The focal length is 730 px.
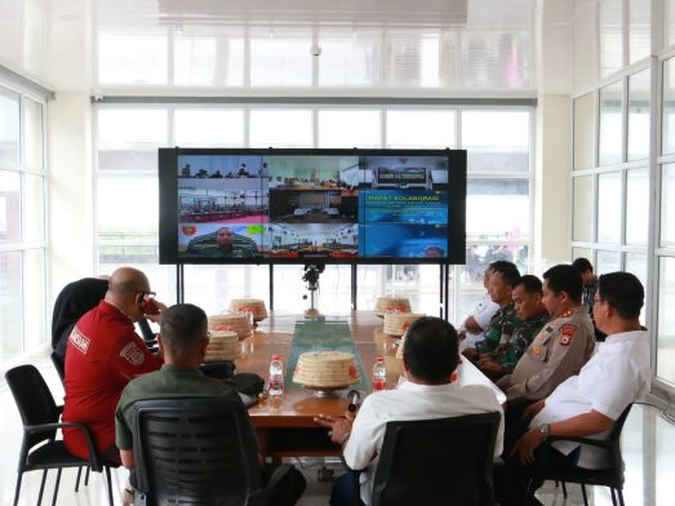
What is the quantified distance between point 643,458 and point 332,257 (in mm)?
3456

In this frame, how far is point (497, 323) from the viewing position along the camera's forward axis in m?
4.65

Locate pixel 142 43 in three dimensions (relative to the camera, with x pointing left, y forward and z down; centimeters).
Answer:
(175, 659, -188)

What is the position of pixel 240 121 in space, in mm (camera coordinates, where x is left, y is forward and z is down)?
(1237, 9374, -1674)

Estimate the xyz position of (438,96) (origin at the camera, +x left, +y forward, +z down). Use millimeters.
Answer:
(-1268, 9208, -1972)

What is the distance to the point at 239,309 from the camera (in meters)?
5.07

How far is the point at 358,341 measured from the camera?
14.3ft

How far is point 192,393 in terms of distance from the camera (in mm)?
2393

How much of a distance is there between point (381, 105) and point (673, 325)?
4491mm

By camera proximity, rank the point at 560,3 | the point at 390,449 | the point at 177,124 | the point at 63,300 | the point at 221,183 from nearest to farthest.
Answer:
the point at 390,449 < the point at 63,300 < the point at 560,3 < the point at 221,183 < the point at 177,124

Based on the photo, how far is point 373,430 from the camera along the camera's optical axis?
2276mm

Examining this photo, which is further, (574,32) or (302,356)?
(574,32)

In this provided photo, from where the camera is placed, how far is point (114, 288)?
3.28 m

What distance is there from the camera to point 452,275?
9567 millimetres

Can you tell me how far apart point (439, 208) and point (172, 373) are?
513cm

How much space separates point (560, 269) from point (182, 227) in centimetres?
435

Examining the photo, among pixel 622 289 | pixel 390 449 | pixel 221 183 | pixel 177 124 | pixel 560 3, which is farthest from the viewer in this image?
pixel 177 124

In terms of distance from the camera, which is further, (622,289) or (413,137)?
(413,137)

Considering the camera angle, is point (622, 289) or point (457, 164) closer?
point (622, 289)

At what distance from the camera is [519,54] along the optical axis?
22.9ft

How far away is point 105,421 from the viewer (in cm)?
320

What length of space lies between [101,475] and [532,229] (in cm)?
674

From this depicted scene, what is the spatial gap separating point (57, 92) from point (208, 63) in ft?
8.39
